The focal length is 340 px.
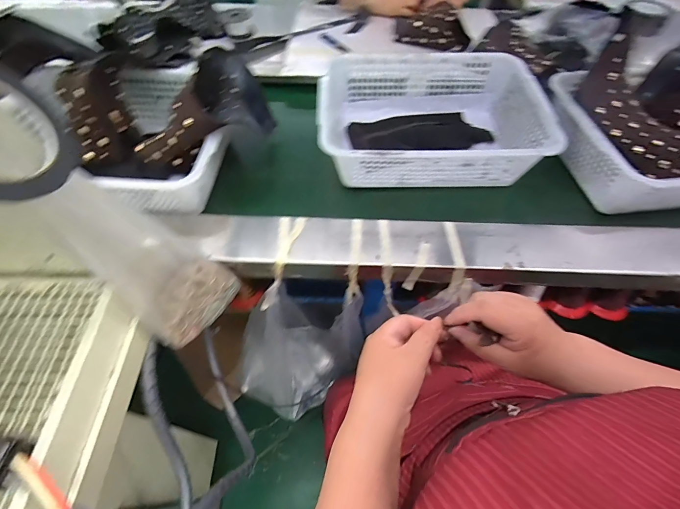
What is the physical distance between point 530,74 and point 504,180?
23.7 cm

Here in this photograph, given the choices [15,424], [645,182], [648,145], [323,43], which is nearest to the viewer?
[15,424]

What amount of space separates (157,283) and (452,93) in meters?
0.67

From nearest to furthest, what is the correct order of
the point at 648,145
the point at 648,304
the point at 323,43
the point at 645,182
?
the point at 645,182 < the point at 648,145 < the point at 648,304 < the point at 323,43

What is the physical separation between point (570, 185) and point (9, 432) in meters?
0.86

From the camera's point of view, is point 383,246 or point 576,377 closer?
point 576,377

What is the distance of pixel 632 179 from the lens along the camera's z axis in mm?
503

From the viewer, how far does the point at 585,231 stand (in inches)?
21.27

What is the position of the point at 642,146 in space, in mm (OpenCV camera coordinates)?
(513, -183, 577)

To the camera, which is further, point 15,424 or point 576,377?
point 15,424

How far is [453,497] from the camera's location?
209mm

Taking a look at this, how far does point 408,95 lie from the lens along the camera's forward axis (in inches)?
28.37

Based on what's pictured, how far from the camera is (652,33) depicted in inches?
36.83

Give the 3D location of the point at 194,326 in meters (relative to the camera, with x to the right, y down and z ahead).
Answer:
(-0.202, 0.100, 0.472)

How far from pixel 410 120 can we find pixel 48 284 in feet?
2.21

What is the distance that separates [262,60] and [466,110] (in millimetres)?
478

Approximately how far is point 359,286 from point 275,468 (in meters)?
0.73

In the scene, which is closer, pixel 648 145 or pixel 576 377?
pixel 576 377

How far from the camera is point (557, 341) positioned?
303 mm

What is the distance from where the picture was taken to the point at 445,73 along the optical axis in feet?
2.30

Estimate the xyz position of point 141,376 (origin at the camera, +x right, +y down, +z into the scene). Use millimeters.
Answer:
(-263, 161, 451)

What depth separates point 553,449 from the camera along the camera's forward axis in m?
0.22

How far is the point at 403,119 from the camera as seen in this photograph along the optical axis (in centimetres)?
71.3
